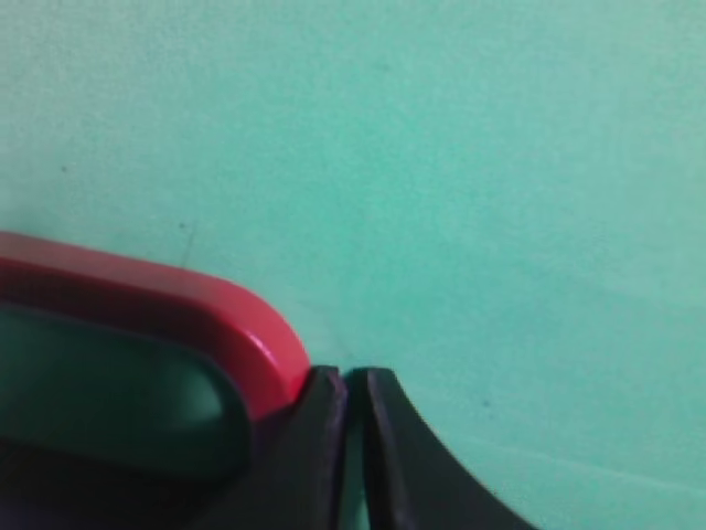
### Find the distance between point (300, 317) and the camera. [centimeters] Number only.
11.4

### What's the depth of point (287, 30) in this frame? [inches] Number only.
4.2

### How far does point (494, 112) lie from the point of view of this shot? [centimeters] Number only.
10.5

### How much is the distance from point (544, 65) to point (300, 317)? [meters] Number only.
0.069

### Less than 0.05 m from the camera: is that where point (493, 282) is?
no

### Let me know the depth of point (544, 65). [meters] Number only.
0.103

